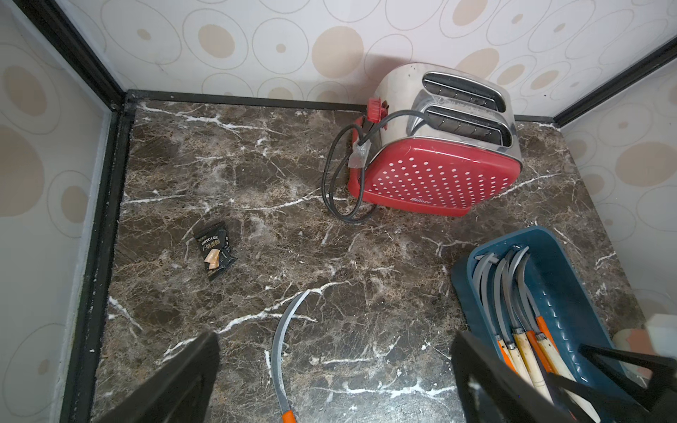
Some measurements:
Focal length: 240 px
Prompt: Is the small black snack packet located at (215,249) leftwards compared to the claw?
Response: yes

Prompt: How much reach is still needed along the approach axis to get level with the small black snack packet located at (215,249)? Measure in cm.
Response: about 25.8 centimetres

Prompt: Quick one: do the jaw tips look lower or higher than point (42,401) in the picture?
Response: higher

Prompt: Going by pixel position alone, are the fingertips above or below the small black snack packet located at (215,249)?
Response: below

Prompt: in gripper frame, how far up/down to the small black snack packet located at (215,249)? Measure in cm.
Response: down: 14.0 centimetres

